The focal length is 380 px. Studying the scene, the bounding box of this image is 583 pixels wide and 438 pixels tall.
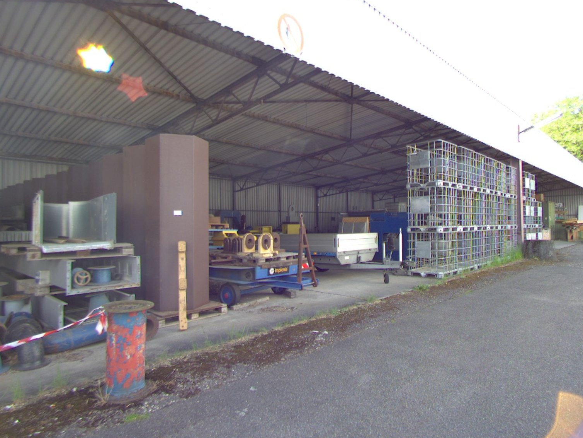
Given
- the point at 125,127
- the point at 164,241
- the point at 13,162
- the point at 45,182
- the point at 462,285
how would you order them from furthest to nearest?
1. the point at 13,162
2. the point at 125,127
3. the point at 45,182
4. the point at 462,285
5. the point at 164,241

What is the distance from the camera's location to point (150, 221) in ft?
19.1

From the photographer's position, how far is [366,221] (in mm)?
13635

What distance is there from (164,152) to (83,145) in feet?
37.1

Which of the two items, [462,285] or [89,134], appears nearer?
[462,285]

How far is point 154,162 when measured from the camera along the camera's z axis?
5728mm

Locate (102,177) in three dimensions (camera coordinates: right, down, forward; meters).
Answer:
(-3.49, -0.74, 7.16)

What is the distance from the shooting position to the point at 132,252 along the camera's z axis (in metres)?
6.40

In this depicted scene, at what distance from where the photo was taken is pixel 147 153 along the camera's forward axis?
5837 millimetres

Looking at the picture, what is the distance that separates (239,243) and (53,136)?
32.9 feet

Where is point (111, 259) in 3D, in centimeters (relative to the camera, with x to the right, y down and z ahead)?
(-267, 58, 576)

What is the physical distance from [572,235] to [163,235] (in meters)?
31.2

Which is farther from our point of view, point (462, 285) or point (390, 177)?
point (390, 177)

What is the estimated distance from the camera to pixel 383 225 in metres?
11.7

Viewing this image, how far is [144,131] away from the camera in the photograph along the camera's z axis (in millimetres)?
14007

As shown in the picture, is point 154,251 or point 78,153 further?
point 78,153

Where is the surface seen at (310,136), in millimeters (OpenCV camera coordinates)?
(836, -3377, 16192)

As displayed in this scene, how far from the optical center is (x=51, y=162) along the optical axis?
16.1 metres

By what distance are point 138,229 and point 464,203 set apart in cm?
1026

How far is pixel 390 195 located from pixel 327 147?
1935 cm

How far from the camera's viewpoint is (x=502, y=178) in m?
14.0

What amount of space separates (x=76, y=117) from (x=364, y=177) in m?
17.4

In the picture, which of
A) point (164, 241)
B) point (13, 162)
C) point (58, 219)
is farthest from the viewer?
point (13, 162)
